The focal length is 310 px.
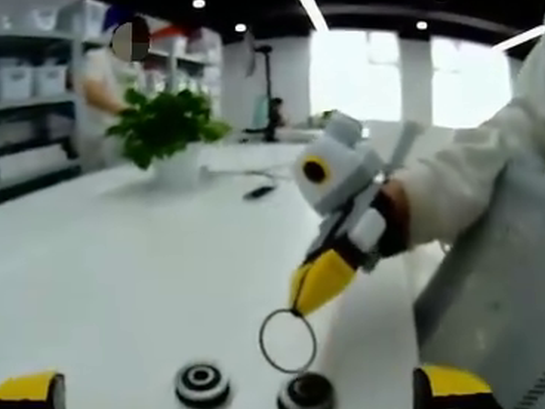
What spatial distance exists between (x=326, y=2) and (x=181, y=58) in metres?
2.327

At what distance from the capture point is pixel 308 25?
15.878ft

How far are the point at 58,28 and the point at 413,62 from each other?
5.042 metres

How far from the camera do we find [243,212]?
0.660m

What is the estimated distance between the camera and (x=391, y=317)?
0.313 metres

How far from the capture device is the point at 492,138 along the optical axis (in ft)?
0.944

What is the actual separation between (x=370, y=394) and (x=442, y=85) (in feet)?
18.386

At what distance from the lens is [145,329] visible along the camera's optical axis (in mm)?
286

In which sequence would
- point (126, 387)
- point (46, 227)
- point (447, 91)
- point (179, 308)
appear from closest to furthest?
1. point (126, 387)
2. point (179, 308)
3. point (46, 227)
4. point (447, 91)

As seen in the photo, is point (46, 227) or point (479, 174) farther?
point (46, 227)

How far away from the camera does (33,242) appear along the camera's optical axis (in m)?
0.490

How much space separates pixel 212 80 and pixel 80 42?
2.584 m

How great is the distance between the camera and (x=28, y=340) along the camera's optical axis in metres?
0.238

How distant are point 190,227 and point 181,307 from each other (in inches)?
10.29

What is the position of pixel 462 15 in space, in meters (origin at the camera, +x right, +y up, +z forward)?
(2.875, 2.794, 3.395)

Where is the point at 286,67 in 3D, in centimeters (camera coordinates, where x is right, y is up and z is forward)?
(28.9, 235.7, 507.9)

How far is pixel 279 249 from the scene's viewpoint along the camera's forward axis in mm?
482

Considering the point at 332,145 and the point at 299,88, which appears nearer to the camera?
the point at 332,145

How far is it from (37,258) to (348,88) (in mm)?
5202

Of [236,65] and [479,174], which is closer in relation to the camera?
[479,174]

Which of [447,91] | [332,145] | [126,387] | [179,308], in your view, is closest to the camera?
[126,387]

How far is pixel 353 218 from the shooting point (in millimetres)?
247

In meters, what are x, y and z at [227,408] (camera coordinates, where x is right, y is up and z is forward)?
(-0.030, -0.153, 0.200)
